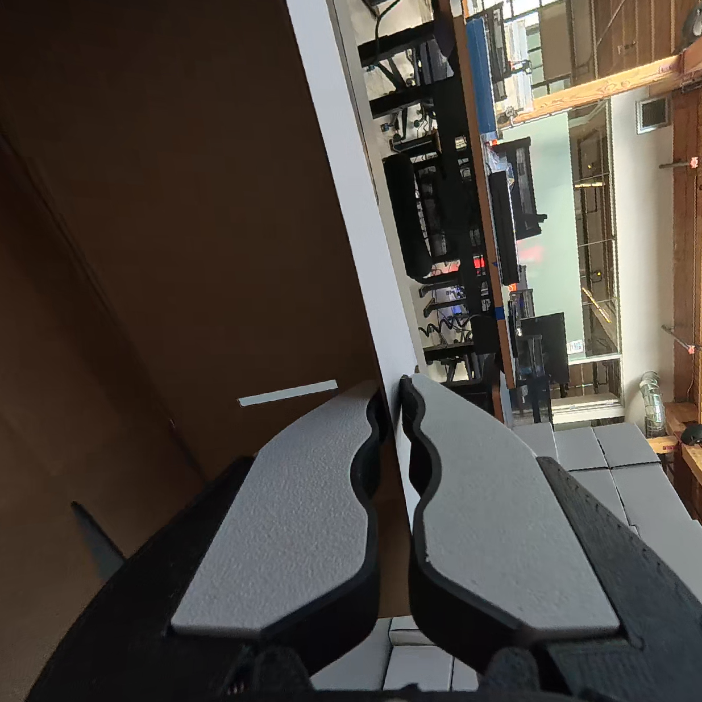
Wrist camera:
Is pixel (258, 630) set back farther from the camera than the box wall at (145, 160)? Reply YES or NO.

NO

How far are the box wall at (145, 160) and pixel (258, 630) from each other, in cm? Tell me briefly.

The real-world distance between the box wall at (145, 160) and pixel (258, 630) is approximately 13.4 centimeters.

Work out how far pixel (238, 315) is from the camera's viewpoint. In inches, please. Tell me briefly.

From where the picture was taken, pixel (238, 315) is about 6.3 inches away.

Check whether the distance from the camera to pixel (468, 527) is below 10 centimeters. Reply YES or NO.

YES

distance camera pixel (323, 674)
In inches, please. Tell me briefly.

From where the picture was taken, pixel (323, 674) is about 10.2 inches away.

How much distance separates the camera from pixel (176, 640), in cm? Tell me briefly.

The estimated depth of pixel (176, 640) from the camera is 6.0 centimeters.

